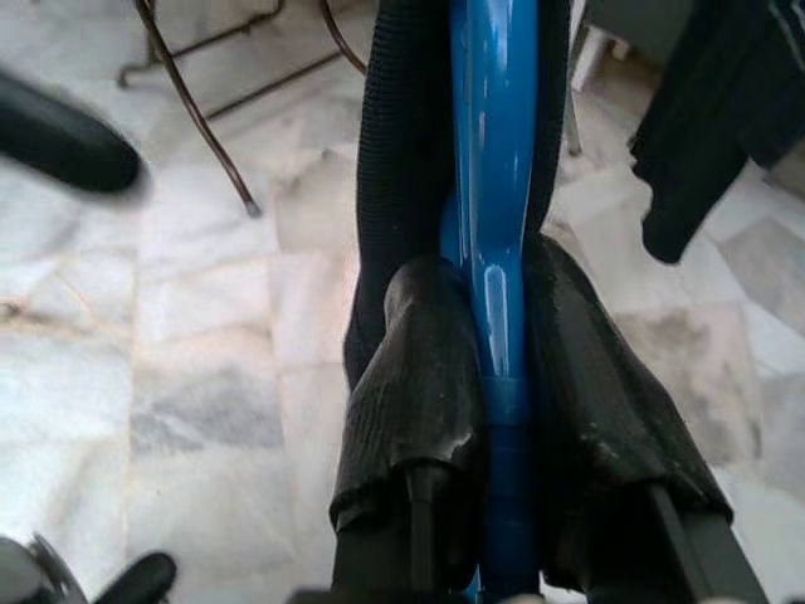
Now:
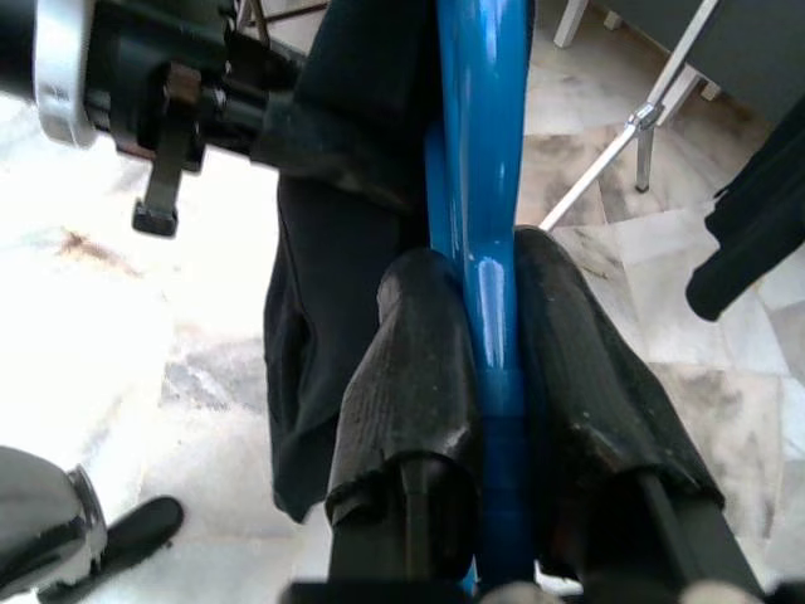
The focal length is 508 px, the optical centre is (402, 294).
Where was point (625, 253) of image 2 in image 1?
[572, 216]
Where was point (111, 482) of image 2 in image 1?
[91, 551]
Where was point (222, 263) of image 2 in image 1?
[171, 304]
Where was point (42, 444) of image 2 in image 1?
[9, 529]
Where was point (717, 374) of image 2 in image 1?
[681, 313]
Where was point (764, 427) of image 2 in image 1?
[734, 354]
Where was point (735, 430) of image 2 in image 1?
[708, 363]
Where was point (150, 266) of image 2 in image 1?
[97, 321]
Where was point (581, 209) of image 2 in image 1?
hidden
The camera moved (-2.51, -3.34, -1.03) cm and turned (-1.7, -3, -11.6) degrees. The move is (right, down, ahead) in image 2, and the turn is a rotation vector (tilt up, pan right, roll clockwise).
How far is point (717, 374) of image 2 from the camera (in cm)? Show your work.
Same point in image 1: (681, 313)
Lens distortion: small
Corrected for the turn = (681, 313) rotated by (1.7, 3, 11.6) degrees = (707, 358)
Disparity in y = 358 - 374 = -16 px
Pixels from centre = 358 - 294 = 64 px
Depth = (focal length * move down - pixels from centre * move ahead) / disparity = (508 * (-3.34) - 64 * (-1.03)) / (-16) = (-1696.72 - (-65.92)) / (-16) = -1630.8 / (-16) = 101.9 cm
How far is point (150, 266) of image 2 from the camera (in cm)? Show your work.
Same point in image 1: (97, 321)
Lens distortion: small
Corrected for the turn = (97, 321) rotated by (1.7, 3, 11.6) degrees = (134, 248)
Disparity in y = 248 - 266 = -18 px
Pixels from centre = 248 - 294 = -46 px
Depth = (focal length * move down - pixels from centre * move ahead) / disparity = (508 * (-3.34) - (-46) * (-1.03)) / (-18) = (-1696.72 - 47.38) / (-18) = -1744.1 / (-18) = 96.9 cm
